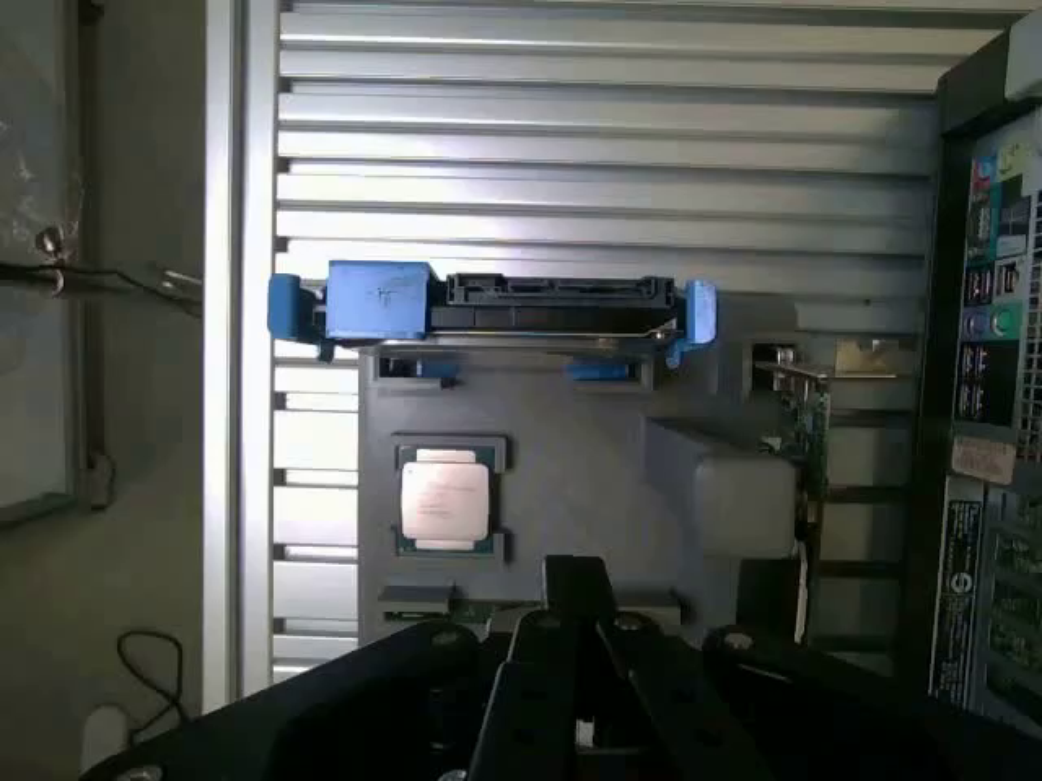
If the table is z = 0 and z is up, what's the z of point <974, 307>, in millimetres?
approximately 34 millimeters
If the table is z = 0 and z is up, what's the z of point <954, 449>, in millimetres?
approximately 27 millimeters
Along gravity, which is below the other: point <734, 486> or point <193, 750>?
point <734, 486>
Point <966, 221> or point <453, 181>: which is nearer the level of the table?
point <453, 181>
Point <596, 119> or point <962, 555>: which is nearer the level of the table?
point <596, 119>
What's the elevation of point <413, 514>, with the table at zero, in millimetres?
approximately 24 millimeters
